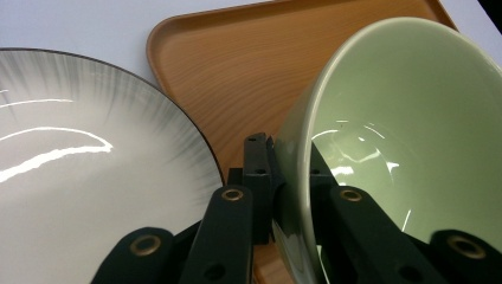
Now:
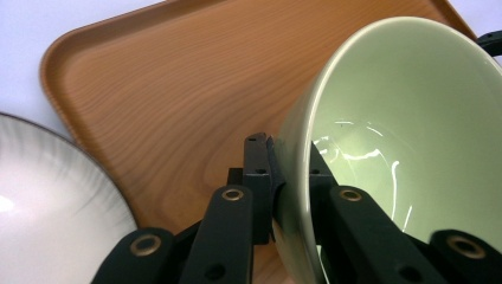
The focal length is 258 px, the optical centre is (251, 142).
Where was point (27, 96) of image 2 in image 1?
[130, 64]
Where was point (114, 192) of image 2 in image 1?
[206, 148]
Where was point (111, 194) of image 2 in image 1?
[202, 151]
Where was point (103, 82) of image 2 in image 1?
[189, 62]
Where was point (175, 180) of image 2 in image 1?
[240, 153]
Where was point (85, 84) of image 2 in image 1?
[175, 62]
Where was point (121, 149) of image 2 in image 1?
[199, 120]
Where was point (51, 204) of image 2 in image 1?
[145, 153]
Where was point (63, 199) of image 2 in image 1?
[155, 151]
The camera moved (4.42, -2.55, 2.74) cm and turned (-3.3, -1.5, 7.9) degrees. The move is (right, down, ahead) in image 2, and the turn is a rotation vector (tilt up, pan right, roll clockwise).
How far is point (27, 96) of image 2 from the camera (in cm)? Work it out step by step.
In image 1: (130, 64)
Lens distortion: small
With the camera's turn undone = (130, 64) rotated by (3.3, 1.5, -7.9) degrees = (126, 66)
Parallax in x = 126 - 27 = 99 px
Pixels from centre = 126 - 251 = -125 px
Depth = (focal length * move right - pixels from centre * move ahead) / parallax = (258 * 4.42 - (-125) * 2.74) / 99 = (1140.36 - (-342.5)) / 99 = 1482.86 / 99 = 15.0 cm
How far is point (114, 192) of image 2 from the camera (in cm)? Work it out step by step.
In image 1: (206, 148)
Lens distortion: small
With the camera's turn undone = (206, 148) rotated by (3.3, 1.5, -7.9) degrees = (213, 139)
Parallax in x = 213 - 114 = 99 px
Pixels from centre = 213 - 251 = -38 px
Depth = (focal length * move right - pixels from centre * move ahead) / parallax = (258 * 4.42 - (-38) * 2.74) / 99 = (1140.36 - (-104.12)) / 99 = 1244.48 / 99 = 12.6 cm
